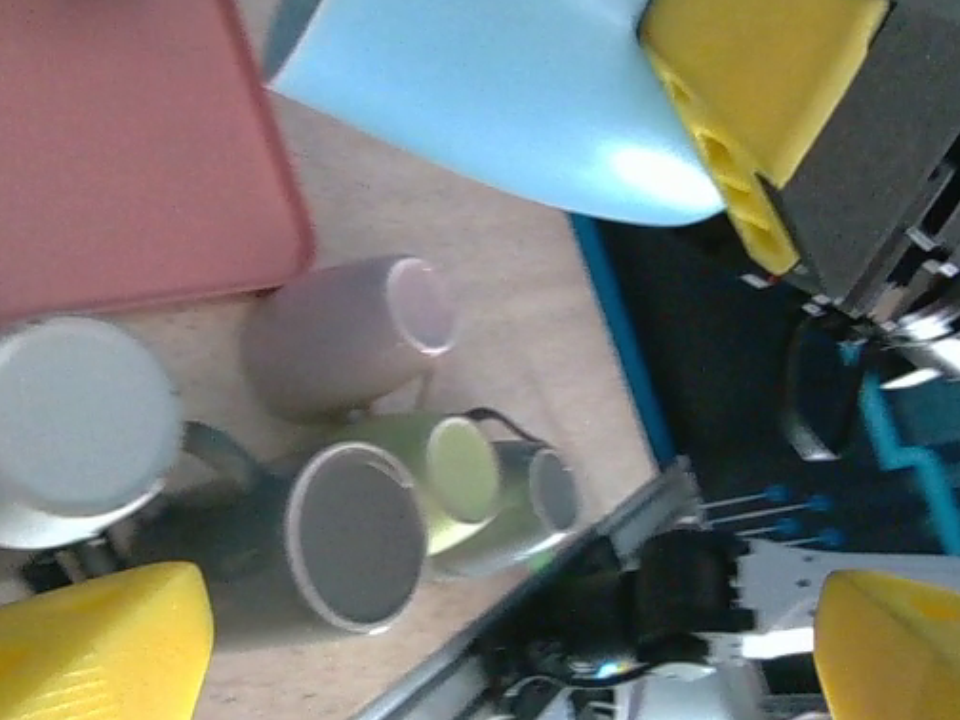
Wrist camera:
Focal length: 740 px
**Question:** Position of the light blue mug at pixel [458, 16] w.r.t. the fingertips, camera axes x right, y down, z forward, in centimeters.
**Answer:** -0.8, -8.6, 2.7

